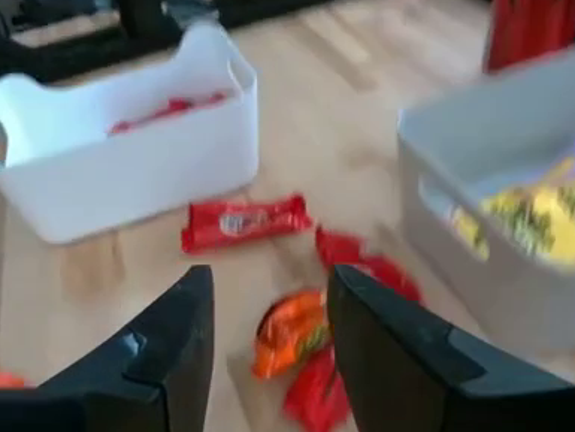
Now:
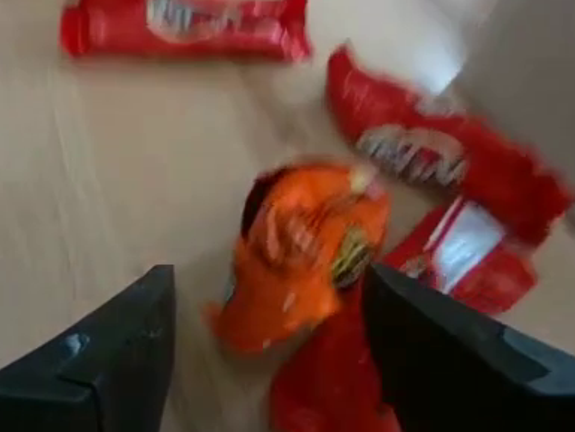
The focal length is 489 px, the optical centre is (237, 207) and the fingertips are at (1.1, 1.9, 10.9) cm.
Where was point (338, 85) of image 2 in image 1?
[319, 245]
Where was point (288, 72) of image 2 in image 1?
[298, 237]
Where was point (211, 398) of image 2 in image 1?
[257, 406]
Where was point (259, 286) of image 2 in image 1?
[263, 353]
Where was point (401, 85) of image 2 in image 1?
[351, 240]
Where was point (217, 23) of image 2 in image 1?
[254, 222]
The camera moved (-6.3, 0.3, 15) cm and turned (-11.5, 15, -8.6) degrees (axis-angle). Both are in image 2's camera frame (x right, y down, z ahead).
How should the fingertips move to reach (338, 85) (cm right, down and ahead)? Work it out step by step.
Match in image 1: (319, 245)
Lens distortion: small
Corrected for the turn = (319, 245) rotated by (11.5, -15, 8.6) degrees = (191, 149)
Disparity in x = 191 − 338 = -147 px
Pixels from centre = 191 − 237 = -46 px
Depth = (focal length × move right − pixels from centre × move ahead) / disparity = (489 × (-6.3) − (-46) × 15) / (-147) = (-3080.7 − (-690)) / (-147) = -2390.7 / (-147) = 16.3 cm
Right of the camera = (x − centre x) × depth / focal length = (338 − 237) × 16.3 / 489 = 3.4 cm
Down from the camera = (y − centre y) × depth / focal length = (85 − 207) × 16.3 / 489 = -4.1 cm
Offset = (right, down, depth) − fingertips = (3.4, -4.1, 16.3) − (1.1, 1.9, 10.9) = (2.3, -6.0, 5.4) cm
Is that point where the fingertips would close? no
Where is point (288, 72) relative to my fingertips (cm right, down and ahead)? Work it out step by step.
Match in image 1: (298, 237)
Lens distortion: small
Corrected for the turn = (298, 237) rotated by (11.5, -15, 8.6) degrees = (172, 137)
Disparity in x = 172 − 288 = -116 px
Pixels from centre = 172 − 237 = -65 px
Depth = (focal length × move right − pixels from centre × move ahead) / disparity = (489 × (-6.3) − (-65) × 15) / (-116) = (-3080.7 − (-975)) / (-116) = -2105.7 / (-116) = 18.2 cm
Right of the camera = (x − centre x) × depth / focal length = (288 − 237) × 18.2 / 489 = 1.9 cm
Down from the camera = (y − centre y) × depth / focal length = (72 − 207) × 18.2 / 489 = -5.0 cm
Offset = (right, down, depth) − fingertips = (1.9, -5.0, 18.2) − (1.1, 1.9, 10.9) = (0.8, -6.9, 7.3) cm
Is that point where the fingertips would close? no
